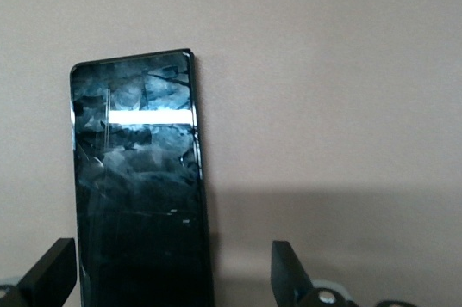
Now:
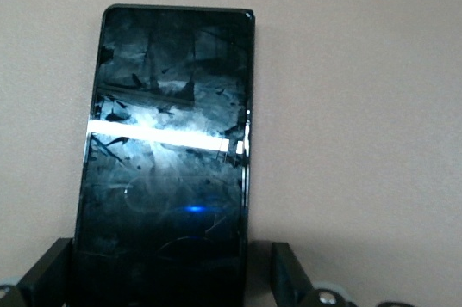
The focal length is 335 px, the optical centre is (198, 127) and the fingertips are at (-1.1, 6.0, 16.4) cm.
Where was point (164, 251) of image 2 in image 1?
[147, 257]
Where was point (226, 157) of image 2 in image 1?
[182, 179]
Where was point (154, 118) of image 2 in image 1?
[122, 154]
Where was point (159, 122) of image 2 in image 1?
[126, 157]
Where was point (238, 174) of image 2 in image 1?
[193, 191]
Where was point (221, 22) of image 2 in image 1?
[164, 65]
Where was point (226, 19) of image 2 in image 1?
[167, 61]
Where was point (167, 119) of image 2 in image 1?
[132, 154]
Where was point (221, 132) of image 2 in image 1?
[176, 159]
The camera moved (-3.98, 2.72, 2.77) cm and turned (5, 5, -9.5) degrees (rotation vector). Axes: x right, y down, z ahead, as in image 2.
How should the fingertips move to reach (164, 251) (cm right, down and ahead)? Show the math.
Same point in image 1: (147, 257)
Lens distortion: small
Without the rotation = (147, 257) rotated by (-5, -5, 9.5) degrees = (89, 281)
Parallax in x = 89 - 164 = -75 px
Pixels from centre = 89 - 198 = -109 px
Depth = (focal length * move right - pixels from centre * move ahead) / parallax = (335 * (-3.98) - (-109) * 2.77) / (-75) = (-1333.3 - (-301.93)) / (-75) = -1031.37 / (-75) = 13.8 cm
Right of the camera = (x - centre x) * depth / focal length = (164 - 198) * 13.8 / 335 = -1.4 cm
Down from the camera = (y - centre y) * depth / focal length = (251 - 127) * 13.8 / 335 = 5.1 cm
Offset = (right, down, depth) - fingertips = (-1.4, 5.1, 13.8) - (-1.1, 6.0, 16.4) = (-0.3, -0.9, -2.6) cm
Between the fingers? maybe
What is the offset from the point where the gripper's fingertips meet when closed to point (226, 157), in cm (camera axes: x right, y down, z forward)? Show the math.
Same point in image 1: (182, 179)
Lens distortion: small
Without the rotation = (182, 179) rotated by (-5, -5, 9.5) degrees = (141, 204)
Parallax in x = 141 - 226 = -85 px
Pixels from centre = 141 - 198 = -57 px
Depth = (focal length * move right - pixels from centre * move ahead) / parallax = (335 * (-3.98) - (-57) * 2.77) / (-85) = (-1333.3 - (-157.89)) / (-85) = -1175.41 / (-85) = 13.8 cm
Right of the camera = (x - centre x) * depth / focal length = (226 - 198) * 13.8 / 335 = 1.2 cm
Down from the camera = (y - centre y) * depth / focal length = (157 - 127) * 13.8 / 335 = 1.2 cm
Offset = (right, down, depth) - fingertips = (1.2, 1.2, 13.8) - (-1.1, 6.0, 16.4) = (2.3, -4.8, -2.6) cm
Between the fingers? no
